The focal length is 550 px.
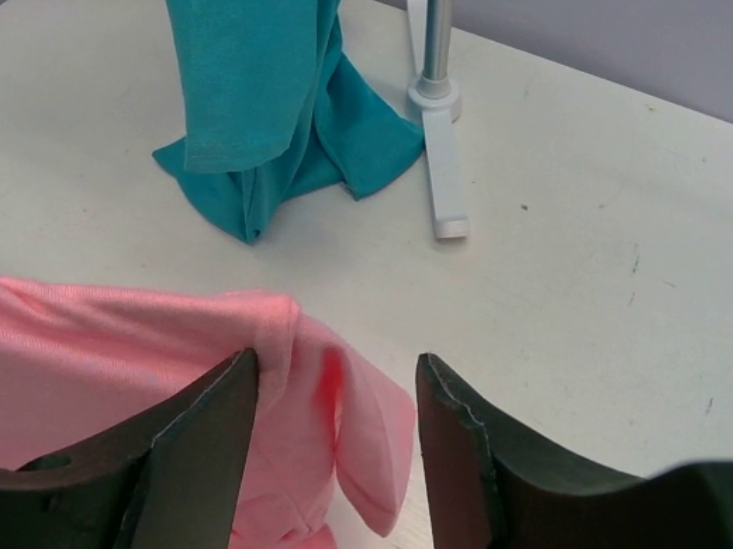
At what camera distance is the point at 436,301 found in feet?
1.565

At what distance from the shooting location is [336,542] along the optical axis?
0.371m

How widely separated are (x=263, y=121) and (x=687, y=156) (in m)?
0.473

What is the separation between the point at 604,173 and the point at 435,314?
0.239 meters

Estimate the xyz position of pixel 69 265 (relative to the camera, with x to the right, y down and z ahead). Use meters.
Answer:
(-0.272, -0.008, 0.499)

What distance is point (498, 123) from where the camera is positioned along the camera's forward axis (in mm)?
595

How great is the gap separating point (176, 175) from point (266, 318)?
45.9 centimetres

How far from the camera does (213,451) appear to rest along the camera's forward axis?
0.107m

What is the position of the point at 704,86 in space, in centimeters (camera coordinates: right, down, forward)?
(35.8, -19.8, 59.4)

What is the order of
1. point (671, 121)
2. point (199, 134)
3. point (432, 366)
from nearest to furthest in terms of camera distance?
point (432, 366) → point (199, 134) → point (671, 121)

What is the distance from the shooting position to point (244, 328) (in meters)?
0.139

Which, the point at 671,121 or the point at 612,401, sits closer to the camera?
the point at 612,401

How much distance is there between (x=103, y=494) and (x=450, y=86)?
57.6 centimetres

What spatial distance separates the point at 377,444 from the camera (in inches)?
7.57

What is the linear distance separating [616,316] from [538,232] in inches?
4.05

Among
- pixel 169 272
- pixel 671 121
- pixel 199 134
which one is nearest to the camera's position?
pixel 199 134

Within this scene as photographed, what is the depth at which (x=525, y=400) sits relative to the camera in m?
0.428

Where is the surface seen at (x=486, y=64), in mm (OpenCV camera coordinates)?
(138, -242, 648)

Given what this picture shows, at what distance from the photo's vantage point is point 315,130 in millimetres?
534

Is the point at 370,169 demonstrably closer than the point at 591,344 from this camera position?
No

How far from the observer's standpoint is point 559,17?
62.5 centimetres

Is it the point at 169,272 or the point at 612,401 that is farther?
the point at 169,272

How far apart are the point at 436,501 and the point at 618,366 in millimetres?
374
